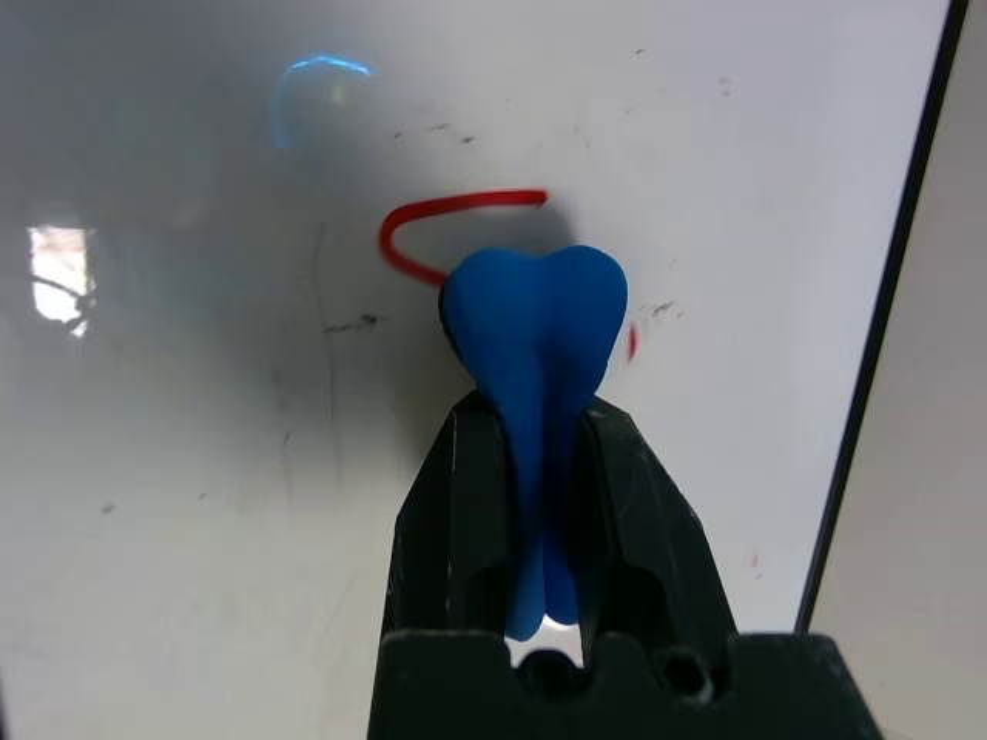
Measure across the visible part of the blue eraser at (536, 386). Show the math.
Real size ~ 6.7 cm
Endpoints: (532, 255), (544, 612)
Size in the image = sqrt((544 - 532)**2 + (612 - 255)**2) = 357 px
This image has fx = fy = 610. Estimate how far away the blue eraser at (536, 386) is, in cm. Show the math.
Distance from the camera = focal length * real size / size in the image = 610 * 6.7 / 357 = 11.4 cm
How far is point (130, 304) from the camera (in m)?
0.119
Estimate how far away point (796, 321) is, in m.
0.150
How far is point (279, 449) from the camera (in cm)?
13.2
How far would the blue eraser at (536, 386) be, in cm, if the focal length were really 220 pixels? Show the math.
Distance from the camera = focal length * real size / size in the image = 220 * 6.7 / 357 = 4.1 cm
